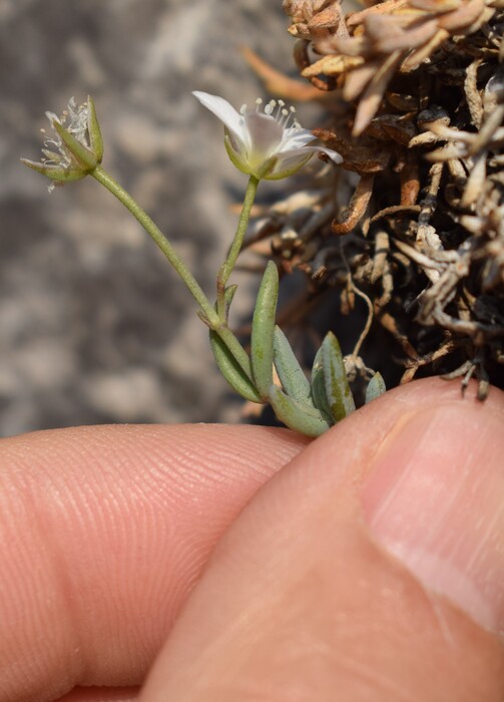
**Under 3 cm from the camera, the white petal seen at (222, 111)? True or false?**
false

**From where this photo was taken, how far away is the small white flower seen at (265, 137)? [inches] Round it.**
Roughly 3 in.

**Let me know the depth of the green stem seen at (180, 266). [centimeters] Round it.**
Depth: 8 cm.

